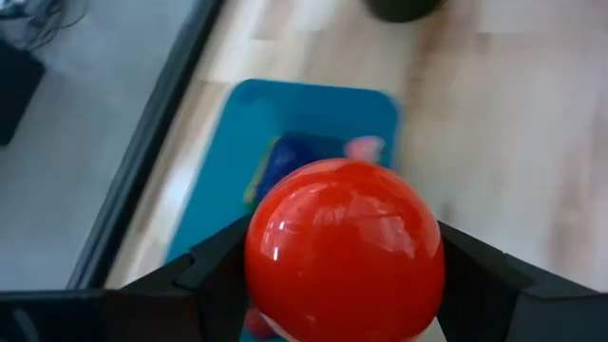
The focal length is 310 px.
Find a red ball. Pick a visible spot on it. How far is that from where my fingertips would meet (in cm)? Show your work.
Where the fingertips would meet: at (335, 227), depth ~ 11.0 cm
Red ball: at (344, 249), depth ~ 7.8 cm
Forward = object depth - fingertip depth = 7.8 - 11.0 = -3.2 cm
Right of the fingertips ~ -0.1 cm
Down from the fingertips ~ 0.0 cm
Distance = sqrt(forward**2 + right**2 + down**2) = sqrt((-3.2)**2 + (-0.1)**2 + 0.0**2) = 3.2 cm
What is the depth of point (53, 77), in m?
1.940
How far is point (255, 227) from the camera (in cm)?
8.8
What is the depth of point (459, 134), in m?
0.243
